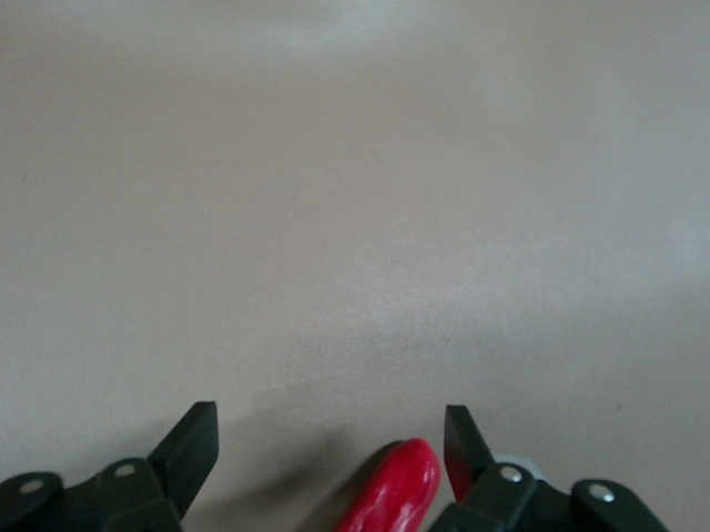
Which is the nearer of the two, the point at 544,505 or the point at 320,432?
the point at 544,505

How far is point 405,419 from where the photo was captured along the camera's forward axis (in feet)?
0.69

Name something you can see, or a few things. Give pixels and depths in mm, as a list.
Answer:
- shiny red chili pepper (395, 490): 179 mm

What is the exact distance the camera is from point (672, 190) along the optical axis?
1.001 feet

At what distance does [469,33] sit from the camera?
0.959 ft

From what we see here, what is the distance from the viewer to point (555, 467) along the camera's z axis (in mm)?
225

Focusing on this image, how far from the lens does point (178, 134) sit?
219mm

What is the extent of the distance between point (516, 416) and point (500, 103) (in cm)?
19.6

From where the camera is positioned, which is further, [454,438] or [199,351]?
[199,351]

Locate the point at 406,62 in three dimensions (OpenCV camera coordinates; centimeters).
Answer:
(3.0, -13.2, 27.1)

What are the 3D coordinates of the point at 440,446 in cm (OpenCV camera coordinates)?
(4.1, 8.7, 21.2)

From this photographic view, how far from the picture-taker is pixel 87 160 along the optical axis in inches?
8.01

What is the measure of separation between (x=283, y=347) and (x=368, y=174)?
107 mm

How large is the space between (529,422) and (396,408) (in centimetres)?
7.5

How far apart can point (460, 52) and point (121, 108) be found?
8.29 inches

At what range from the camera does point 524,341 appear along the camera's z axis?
0.787 feet

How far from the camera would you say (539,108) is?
29.1 centimetres

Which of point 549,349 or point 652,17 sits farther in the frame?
point 652,17
